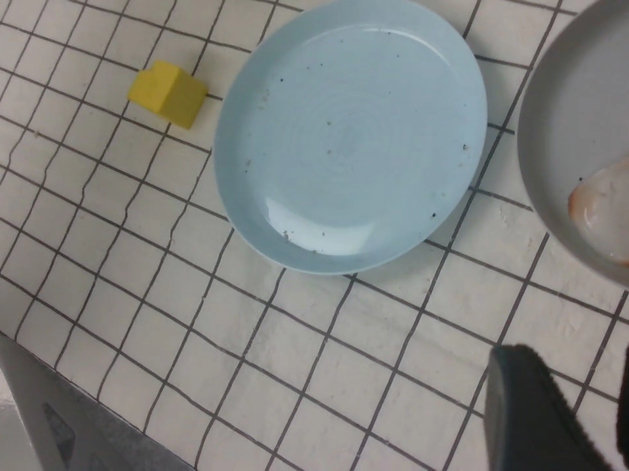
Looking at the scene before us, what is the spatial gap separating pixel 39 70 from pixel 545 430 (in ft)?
1.844

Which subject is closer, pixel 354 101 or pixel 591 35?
pixel 591 35

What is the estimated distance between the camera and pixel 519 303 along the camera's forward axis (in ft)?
1.071

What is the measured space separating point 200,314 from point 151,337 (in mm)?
43

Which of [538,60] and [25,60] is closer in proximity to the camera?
[538,60]

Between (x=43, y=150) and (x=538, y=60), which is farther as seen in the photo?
(x=43, y=150)

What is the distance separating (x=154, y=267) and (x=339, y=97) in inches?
7.11

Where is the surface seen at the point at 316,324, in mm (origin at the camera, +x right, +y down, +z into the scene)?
(1, 56, 375)

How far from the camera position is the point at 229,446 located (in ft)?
1.249

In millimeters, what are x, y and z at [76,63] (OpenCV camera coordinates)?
(-203, -147, 522)

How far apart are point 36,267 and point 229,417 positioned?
21.6cm

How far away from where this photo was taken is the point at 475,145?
0.349 metres

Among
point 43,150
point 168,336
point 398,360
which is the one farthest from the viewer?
point 43,150

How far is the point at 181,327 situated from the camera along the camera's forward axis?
41.7cm

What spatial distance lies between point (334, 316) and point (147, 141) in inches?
8.37

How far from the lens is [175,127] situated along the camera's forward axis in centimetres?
46.0

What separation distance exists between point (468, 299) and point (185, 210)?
216mm

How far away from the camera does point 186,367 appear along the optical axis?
408 mm

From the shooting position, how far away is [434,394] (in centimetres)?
33.5

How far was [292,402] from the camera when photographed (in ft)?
1.214

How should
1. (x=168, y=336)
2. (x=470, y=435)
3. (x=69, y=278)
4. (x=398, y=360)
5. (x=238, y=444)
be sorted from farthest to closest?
(x=69, y=278), (x=168, y=336), (x=238, y=444), (x=398, y=360), (x=470, y=435)

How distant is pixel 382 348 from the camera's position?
35.3 centimetres

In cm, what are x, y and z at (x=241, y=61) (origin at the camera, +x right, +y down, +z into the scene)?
(-5.4, -12.9, 44.7)
